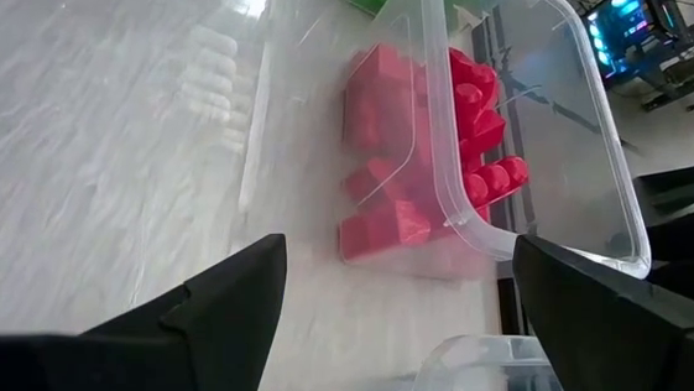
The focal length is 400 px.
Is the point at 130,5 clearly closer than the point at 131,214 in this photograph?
No

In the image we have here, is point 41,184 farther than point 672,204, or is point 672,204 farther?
point 672,204

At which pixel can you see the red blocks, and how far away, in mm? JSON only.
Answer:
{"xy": [401, 154], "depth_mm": 263}

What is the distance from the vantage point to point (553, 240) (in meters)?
0.333

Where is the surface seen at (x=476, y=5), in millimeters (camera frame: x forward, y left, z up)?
(381, -126, 184)

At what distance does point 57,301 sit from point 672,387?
10.44 inches

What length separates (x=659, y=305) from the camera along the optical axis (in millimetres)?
66

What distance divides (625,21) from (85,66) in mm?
3468

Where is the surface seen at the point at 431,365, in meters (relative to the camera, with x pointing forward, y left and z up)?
(0.156, -0.033, -0.066)

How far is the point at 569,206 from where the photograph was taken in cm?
32.3

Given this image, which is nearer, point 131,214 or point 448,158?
point 448,158

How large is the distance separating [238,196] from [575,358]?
0.254m

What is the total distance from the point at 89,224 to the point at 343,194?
0.181 m

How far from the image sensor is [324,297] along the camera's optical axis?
11.90 inches

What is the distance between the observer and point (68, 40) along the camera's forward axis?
277 millimetres

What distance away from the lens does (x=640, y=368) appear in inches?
2.51

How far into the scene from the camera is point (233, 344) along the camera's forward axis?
7.3 cm

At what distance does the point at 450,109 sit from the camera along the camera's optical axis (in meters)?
0.220
